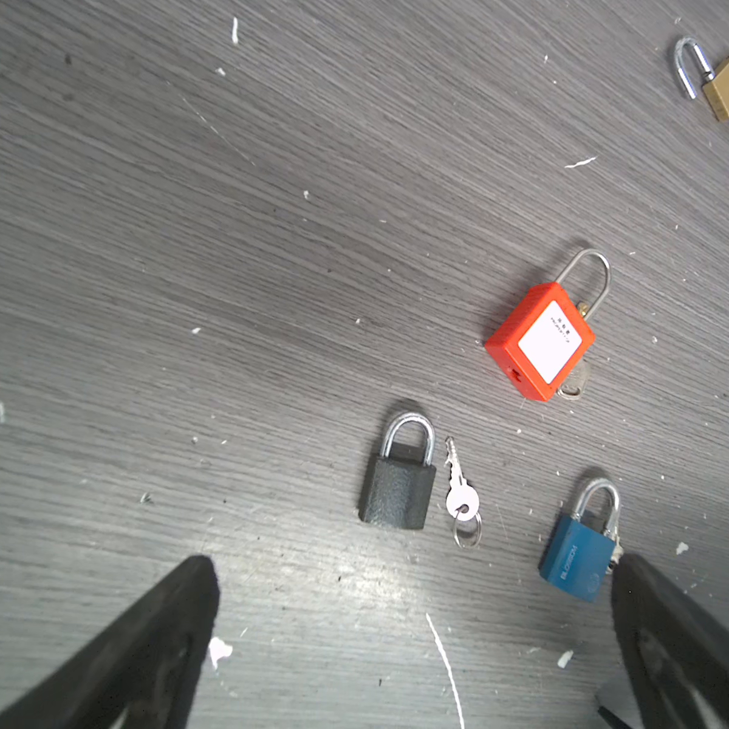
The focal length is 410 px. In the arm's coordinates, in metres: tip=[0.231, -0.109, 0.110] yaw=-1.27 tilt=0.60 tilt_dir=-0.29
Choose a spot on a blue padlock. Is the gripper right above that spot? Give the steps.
Blue padlock: pixel (578, 563)
Where the gripper would land: (326, 471)
Gap right in the picture ≈ 0.134 m
Gap up in the picture ≈ -0.057 m
Picture right, in the arm's axes = (cos(yaw), sin(yaw)) = (cos(-1.27), sin(-1.27)) = (0.296, -0.955)
Picture up, in the arm's axes = (-sin(yaw), cos(yaw)) = (0.955, 0.296)
Move = gap right × picture right + gap up × picture up = 0.134 × (0.296, -0.955) + (-0.057) × (0.955, 0.296) = (-0.015, -0.145) m
New position = tip + move = (0.231, -0.109) + (-0.015, -0.145) = (0.216, -0.254) m
Distance to move = √((-0.015)² + (-0.145)²) = 0.146 m
Lined up (within 0.02 m)? 0.146 ≥ 0.02, so no
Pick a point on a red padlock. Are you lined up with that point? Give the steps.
Red padlock: pixel (541, 340)
Where the gripper would land: (326, 471)
Gap right in the picture ≈ 0.104 m
Gap up in the picture ≈ 0.057 m
Picture right, in the arm's axes = (cos(yaw), sin(yaw)) = (cos(-1.27), sin(-1.27)) = (0.296, -0.955)
Picture up, in the arm's axes = (-sin(yaw), cos(yaw)) = (0.955, 0.296)
Move = gap right × picture right + gap up × picture up = 0.104 × (0.296, -0.955) + 0.057 × (0.955, 0.296) = (0.085, -0.082) m
New position = tip + move = (0.231, -0.109) + (0.085, -0.082) = (0.316, -0.191) m
Distance to move = √(0.085² + (-0.082)²) = 0.118 m
Lined up (within 0.02 m)? 0.118 ≥ 0.02, so no
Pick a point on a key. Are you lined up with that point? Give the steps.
Key: pixel (464, 497)
Where the gripper would land: (326, 471)
Gap right in the picture ≈ 0.072 m
Gap up in the picture ≈ -0.019 m
Picture right, in the arm's axes = (cos(yaw), sin(yaw)) = (cos(-1.27), sin(-1.27)) = (0.296, -0.955)
Picture up, in the arm's axes = (-sin(yaw), cos(yaw)) = (0.955, 0.296)
Move = gap right × picture right + gap up × picture up = 0.072 × (0.296, -0.955) + (-0.019) × (0.955, 0.296) = (0.003, -0.074) m
New position = tip + move = (0.231, -0.109) + (0.003, -0.074) = (0.234, -0.183) m
Distance to move = √(0.003² + (-0.074)²) = 0.074 m
Lined up (within 0.02 m)? 0.074 ≥ 0.02, so no
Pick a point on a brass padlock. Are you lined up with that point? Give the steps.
Brass padlock: pixel (728, 82)
Where the gripper would land: (326, 471)
Gap right in the picture ≈ 0.259 m
Gap up in the picture ≈ 0.217 m
Picture right, in the arm's axes = (cos(yaw), sin(yaw)) = (cos(-1.27), sin(-1.27)) = (0.296, -0.955)
Picture up, in the arm's axes = (-sin(yaw), cos(yaw)) = (0.955, 0.296)
Move = gap right × picture right + gap up × picture up = 0.259 × (0.296, -0.955) + 0.217 × (0.955, 0.296) = (0.284, -0.183) m
New position = tip + move = (0.231, -0.109) + (0.284, -0.183) = (0.515, -0.292) m
Distance to move = √(0.284² + (-0.183)²) = 0.338 m
Lined up (within 0.02 m)? 0.338 ≥ 0.02, so no
